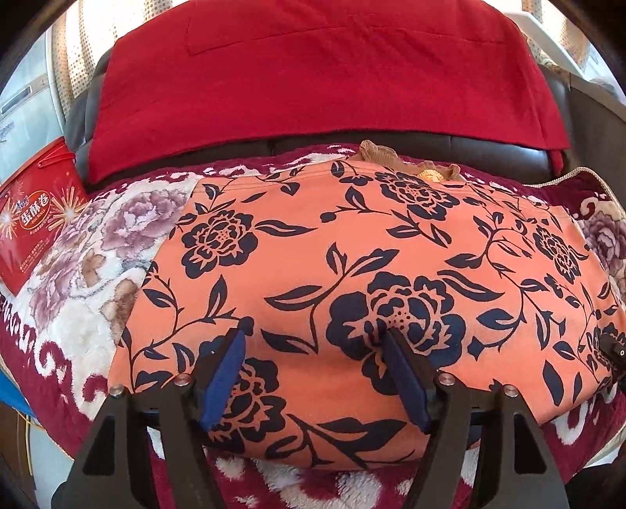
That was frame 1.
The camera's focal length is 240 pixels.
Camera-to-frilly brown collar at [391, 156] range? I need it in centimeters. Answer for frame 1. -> 24.1 cm
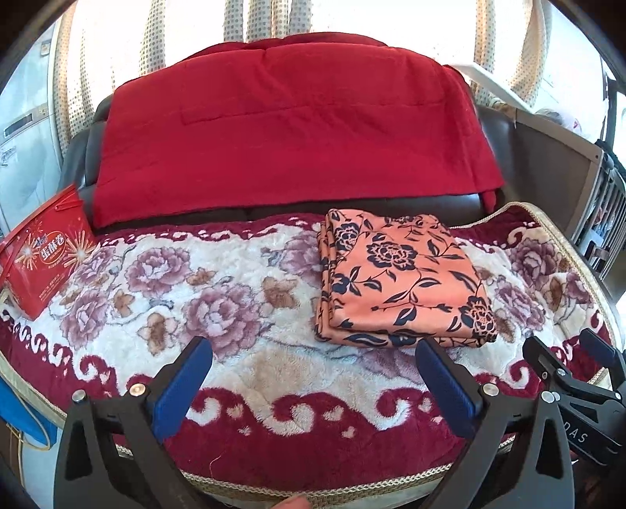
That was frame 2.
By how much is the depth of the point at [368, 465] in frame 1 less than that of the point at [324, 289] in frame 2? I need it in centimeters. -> 22.2 cm
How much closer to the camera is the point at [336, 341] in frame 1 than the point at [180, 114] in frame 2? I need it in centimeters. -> 42.2 cm
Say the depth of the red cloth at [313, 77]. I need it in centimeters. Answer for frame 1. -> 32.3 cm
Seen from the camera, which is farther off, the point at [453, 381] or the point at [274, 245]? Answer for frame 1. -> The point at [274, 245]
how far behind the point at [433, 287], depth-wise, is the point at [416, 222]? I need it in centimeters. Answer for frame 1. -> 3.8 cm
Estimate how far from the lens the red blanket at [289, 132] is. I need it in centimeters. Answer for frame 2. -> 55.1 cm
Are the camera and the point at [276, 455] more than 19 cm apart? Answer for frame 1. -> No
